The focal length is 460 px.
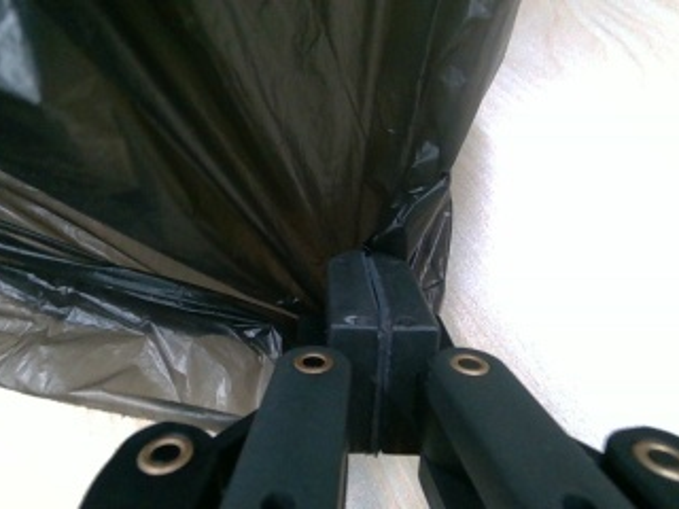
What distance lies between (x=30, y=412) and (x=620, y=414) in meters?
0.146

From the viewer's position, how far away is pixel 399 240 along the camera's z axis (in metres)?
0.116

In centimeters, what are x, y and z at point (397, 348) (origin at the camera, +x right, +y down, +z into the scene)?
(1.0, 1.7, 8.2)

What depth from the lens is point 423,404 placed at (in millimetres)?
79

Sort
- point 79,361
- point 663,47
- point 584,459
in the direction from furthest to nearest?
point 663,47, point 79,361, point 584,459

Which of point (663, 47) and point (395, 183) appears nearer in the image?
point (395, 183)

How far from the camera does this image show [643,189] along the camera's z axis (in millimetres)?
133

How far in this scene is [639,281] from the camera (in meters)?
0.121

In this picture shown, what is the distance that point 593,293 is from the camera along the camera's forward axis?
0.121m

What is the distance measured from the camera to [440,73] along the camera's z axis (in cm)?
10.7

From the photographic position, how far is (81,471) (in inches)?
4.70

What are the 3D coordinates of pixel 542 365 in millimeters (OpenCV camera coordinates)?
(49, 27, 114)

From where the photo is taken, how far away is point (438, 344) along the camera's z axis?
82mm

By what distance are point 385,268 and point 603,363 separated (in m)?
0.058

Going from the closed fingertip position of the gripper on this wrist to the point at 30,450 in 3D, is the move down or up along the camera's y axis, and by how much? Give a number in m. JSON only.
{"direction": "down", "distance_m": 0.048}

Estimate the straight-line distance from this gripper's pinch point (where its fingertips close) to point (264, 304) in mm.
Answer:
25

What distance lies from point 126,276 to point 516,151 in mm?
121

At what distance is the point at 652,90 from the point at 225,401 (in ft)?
0.519

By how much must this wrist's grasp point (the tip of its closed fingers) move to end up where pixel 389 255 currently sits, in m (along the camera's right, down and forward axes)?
(0.009, -0.006, 0.005)

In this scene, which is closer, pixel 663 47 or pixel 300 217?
pixel 300 217

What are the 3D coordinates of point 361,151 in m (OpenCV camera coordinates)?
(0.005, -0.025, 0.115)

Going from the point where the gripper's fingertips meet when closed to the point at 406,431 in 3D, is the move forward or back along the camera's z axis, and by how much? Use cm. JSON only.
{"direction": "back", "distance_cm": 2.8}

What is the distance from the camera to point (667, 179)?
0.438 feet

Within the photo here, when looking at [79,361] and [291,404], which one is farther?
[79,361]

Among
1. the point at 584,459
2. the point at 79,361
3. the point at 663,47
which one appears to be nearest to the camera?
the point at 584,459

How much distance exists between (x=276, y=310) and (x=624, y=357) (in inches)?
3.35

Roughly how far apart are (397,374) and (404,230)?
43 mm
